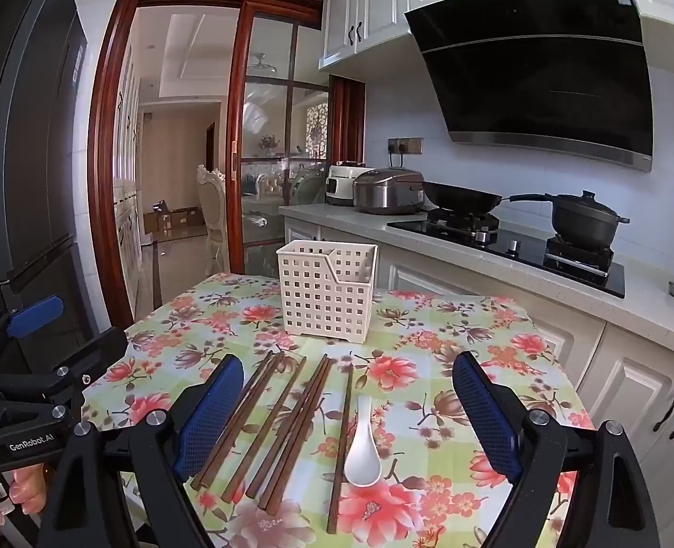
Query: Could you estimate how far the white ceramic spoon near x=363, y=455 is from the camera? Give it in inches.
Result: about 10.0 inches
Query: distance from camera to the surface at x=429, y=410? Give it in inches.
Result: about 12.7 inches
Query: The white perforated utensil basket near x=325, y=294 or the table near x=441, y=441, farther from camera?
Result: the white perforated utensil basket
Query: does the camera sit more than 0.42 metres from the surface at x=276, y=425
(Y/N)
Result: N
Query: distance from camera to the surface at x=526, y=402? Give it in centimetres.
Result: about 31.4 centimetres
